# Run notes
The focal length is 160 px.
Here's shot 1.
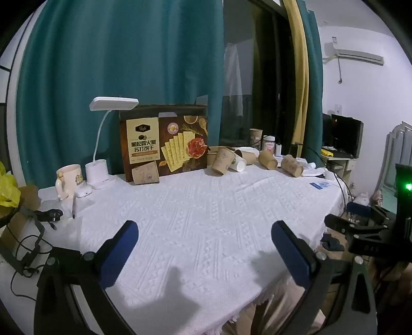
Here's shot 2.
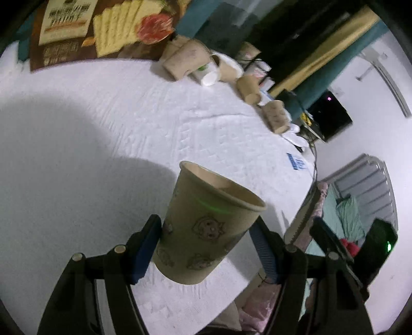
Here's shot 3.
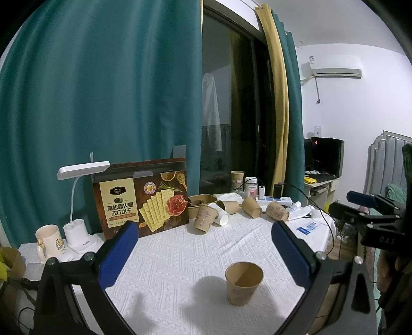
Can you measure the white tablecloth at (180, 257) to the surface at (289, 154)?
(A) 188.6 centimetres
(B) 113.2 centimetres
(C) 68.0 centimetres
B
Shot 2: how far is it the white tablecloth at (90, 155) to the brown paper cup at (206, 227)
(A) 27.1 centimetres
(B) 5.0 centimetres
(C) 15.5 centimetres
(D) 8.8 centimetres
C
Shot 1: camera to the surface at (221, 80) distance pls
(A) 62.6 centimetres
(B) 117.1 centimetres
A
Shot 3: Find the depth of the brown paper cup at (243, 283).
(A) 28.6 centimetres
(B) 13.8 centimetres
A
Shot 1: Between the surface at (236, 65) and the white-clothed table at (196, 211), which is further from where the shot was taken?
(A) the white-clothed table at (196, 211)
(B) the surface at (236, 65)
B
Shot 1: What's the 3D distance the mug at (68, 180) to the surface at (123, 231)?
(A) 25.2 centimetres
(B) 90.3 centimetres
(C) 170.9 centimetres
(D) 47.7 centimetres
D
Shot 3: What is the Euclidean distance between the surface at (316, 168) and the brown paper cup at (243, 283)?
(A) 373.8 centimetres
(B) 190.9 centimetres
B
